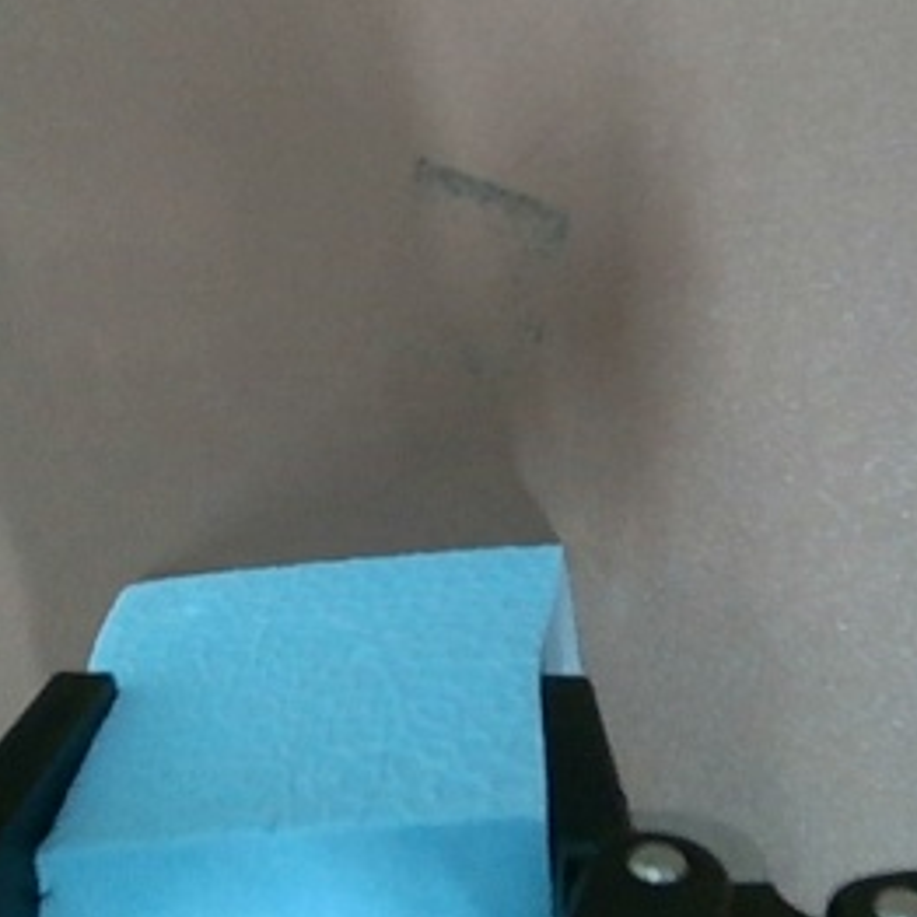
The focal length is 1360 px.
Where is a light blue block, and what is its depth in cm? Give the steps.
Location: (292, 862)
Edges: (57, 825), (544, 825)
Size in pixels = 544 − 57 = 487 px
Physical size ≈ 4.5 cm
Distance from the camera = focal length × physical size ÷ size in pixels = 1360 × 4.5 ÷ 487 = 12.6 cm
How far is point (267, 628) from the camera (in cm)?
16.1
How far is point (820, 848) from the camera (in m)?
0.18
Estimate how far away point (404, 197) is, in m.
0.17
